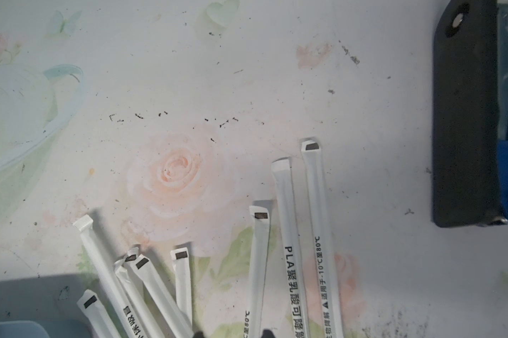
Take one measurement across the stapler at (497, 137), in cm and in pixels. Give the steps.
Actual size ≈ 14.8 cm
Edges: (497, 224), (499, 4)
Size in pixels = √((499 − 497)² + (224 − 4)²) = 220 px
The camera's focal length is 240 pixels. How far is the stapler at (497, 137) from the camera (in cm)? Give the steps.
Depth = focal length × actual size ÷ size in pixels = 240 × 14.8 ÷ 220 = 16.1 cm
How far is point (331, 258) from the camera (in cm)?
17.7
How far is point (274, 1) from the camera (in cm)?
24.1
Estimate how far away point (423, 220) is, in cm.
17.2
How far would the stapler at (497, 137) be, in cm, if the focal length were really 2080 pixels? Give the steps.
Depth = focal length × actual size ÷ size in pixels = 2080 × 14.8 ÷ 220 = 139.9 cm
